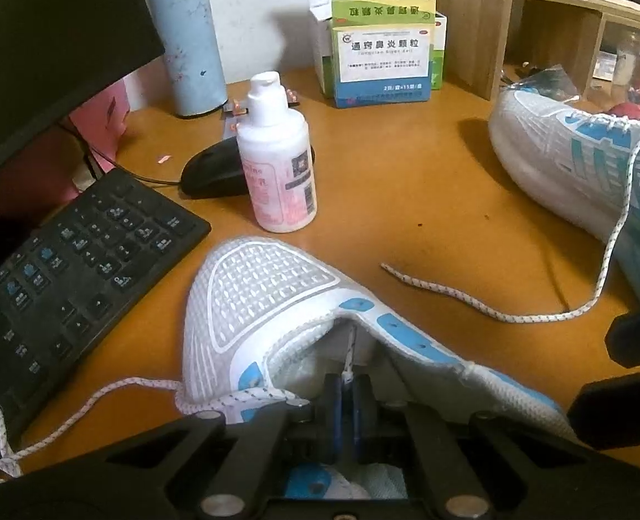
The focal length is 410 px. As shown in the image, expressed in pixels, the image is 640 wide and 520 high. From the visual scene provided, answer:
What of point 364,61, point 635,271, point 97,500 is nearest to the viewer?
point 97,500

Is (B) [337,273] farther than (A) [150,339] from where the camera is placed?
No

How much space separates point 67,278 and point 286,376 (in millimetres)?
190

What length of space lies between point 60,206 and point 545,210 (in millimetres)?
430

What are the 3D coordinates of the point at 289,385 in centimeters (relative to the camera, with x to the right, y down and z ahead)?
(-1.2, 4.7, 15.2)

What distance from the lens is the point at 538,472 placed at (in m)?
0.060

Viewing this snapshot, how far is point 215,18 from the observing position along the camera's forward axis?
1.439ft

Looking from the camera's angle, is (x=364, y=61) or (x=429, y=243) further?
(x=364, y=61)

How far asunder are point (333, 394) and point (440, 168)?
0.840ft

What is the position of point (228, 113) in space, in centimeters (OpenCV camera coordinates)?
(-9.8, -15.7, 41.5)

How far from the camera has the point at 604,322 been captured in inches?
8.35

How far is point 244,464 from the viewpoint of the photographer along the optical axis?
71 millimetres

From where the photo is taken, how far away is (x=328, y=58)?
1.258ft

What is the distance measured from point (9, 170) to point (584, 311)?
477 millimetres

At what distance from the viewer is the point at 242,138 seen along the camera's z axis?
238mm

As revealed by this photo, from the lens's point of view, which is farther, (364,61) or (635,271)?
(364,61)

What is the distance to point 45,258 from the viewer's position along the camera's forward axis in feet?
0.831

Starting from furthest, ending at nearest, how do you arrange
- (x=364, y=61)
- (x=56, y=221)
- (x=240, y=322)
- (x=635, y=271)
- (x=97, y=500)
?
1. (x=364, y=61)
2. (x=56, y=221)
3. (x=635, y=271)
4. (x=240, y=322)
5. (x=97, y=500)

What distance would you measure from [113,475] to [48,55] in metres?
0.261

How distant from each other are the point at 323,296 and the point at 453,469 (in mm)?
106

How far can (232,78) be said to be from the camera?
0.500m

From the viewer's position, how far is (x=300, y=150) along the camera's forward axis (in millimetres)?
245

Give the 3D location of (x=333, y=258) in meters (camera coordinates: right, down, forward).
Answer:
(0.008, -0.001, 0.266)
